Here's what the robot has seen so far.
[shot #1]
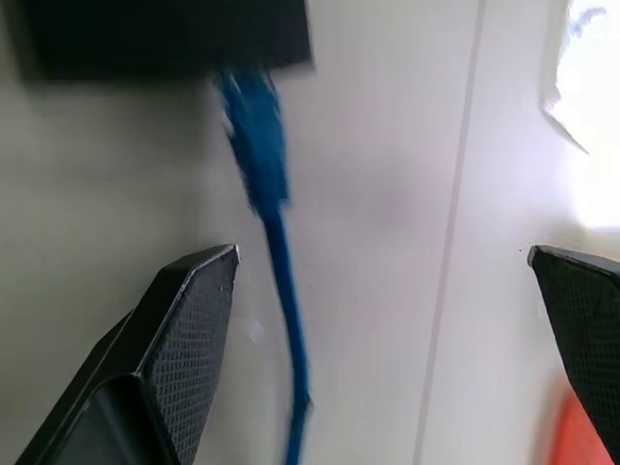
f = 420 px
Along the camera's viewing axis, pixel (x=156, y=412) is 6 cm out.
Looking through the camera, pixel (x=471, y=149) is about 20 cm away.
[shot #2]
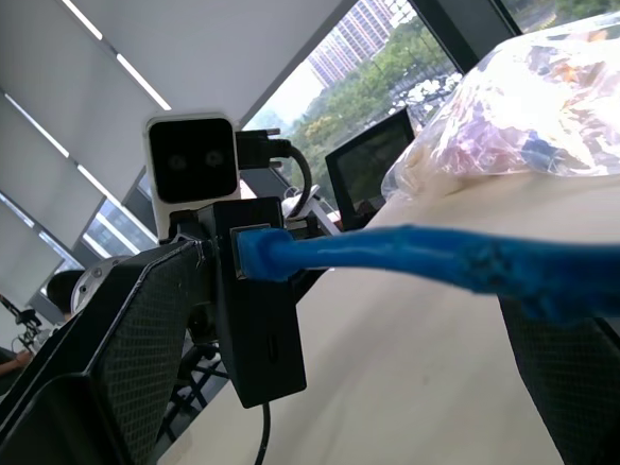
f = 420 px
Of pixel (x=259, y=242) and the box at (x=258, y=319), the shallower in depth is pixel (x=259, y=242).
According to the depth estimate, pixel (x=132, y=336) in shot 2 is 7 cm from the camera.
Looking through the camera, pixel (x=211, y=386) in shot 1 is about 8 cm away.
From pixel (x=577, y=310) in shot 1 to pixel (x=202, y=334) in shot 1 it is 7 cm.
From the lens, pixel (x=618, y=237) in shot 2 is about 27 cm away.
